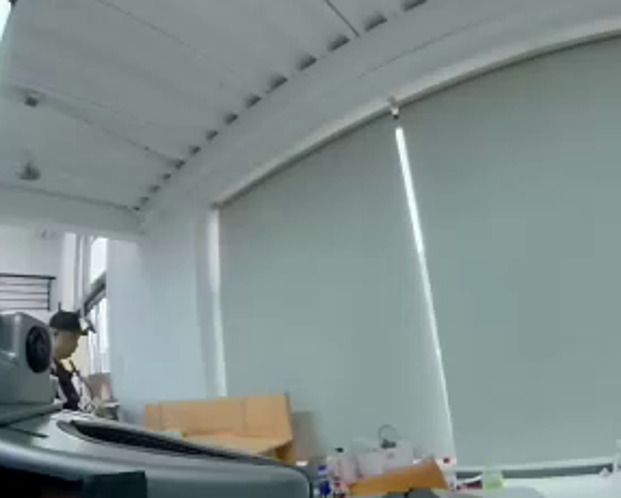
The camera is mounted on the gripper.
Pixel (x=230, y=310) is how far from the camera, in m? A rough figure will do. Roughly 2.6 m.
What's the z-distance of pixel (x=353, y=440) from the camera, in m? A rough figure will do. It's roughly 1.7 m from the lens.
How far from the camera would you say pixel (x=336, y=276) is, in m? A rough figure will do. I'd estimate 2.0 m.
Can you tell how far pixel (x=500, y=321) is from the camera, in m? A rough figure will do. It's roughly 1.3 m from the lens.
What's the range from the camera to pixel (x=552, y=204), in m? A rough figure will do. The depth is 1.3 m.
